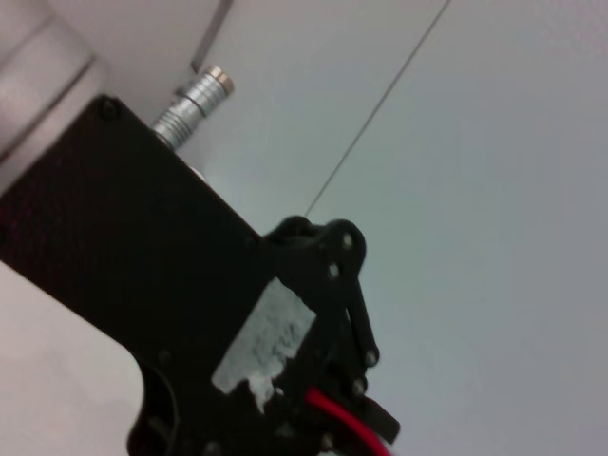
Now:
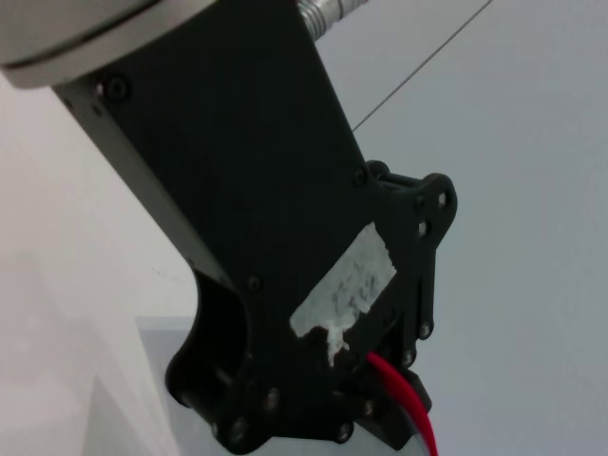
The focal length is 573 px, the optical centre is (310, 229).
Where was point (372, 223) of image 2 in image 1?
[276, 279]
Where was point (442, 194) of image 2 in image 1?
[346, 235]
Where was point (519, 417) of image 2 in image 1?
[542, 418]
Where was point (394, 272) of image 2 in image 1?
[313, 315]
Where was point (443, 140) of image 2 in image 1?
[417, 163]
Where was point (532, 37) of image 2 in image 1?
[475, 50]
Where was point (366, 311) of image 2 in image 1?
[292, 355]
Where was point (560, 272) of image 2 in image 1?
[548, 266]
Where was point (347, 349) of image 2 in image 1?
[281, 393]
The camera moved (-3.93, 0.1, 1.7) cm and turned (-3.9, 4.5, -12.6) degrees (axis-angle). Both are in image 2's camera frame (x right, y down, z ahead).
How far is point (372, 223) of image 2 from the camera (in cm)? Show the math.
Same point in image 1: (276, 279)
Lens distortion: small
Corrected for the turn = (276, 279) rotated by (3.9, -4.5, 12.6) degrees = (225, 227)
Parallax in x = 225 - 372 = -147 px
Pixels from centre = 225 - 310 = -85 px
Depth = (focal length * move right - pixels from centre * move ahead) / parallax = (573 * (-3.93) - (-85) * 1.7) / (-147) = (-2251.89 - (-144.5)) / (-147) = -2107.39 / (-147) = 14.3 cm
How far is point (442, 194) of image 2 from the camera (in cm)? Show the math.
Same point in image 1: (346, 235)
Lens distortion: small
Corrected for the turn = (346, 235) rotated by (3.9, -4.5, 12.6) degrees = (303, 199)
Parallax in x = 303 - 442 = -139 px
Pixels from centre = 303 - 310 = -7 px
Depth = (focal length * move right - pixels from centre * move ahead) / parallax = (573 * (-3.93) - (-7) * 1.7) / (-139) = (-2251.89 - (-11.9)) / (-139) = -2239.99 / (-139) = 16.1 cm
